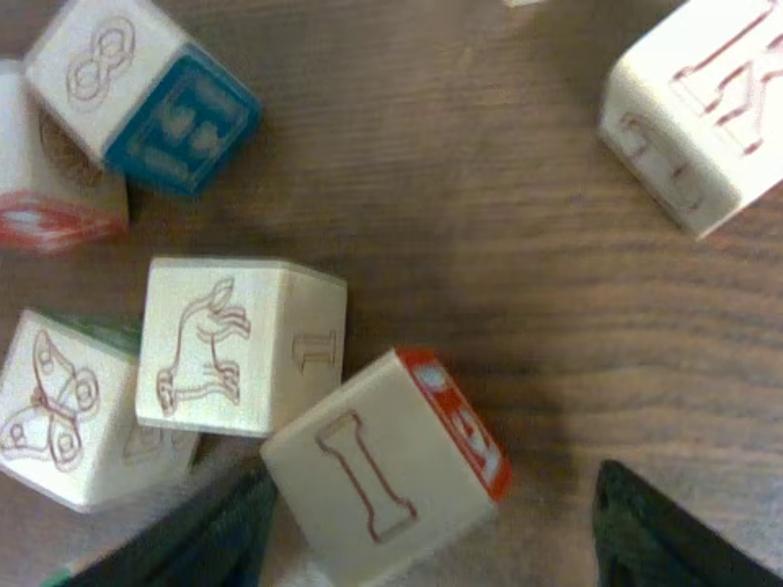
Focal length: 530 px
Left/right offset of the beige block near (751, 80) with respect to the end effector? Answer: right: 4.9 centimeters
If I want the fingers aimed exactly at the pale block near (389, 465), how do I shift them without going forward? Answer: left: 0.6 centimeters, up: 0.9 centimeters
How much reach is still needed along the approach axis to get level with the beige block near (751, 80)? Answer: 1.5 centimeters
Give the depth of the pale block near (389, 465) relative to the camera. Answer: 8.7 centimeters
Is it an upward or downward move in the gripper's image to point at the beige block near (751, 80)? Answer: up
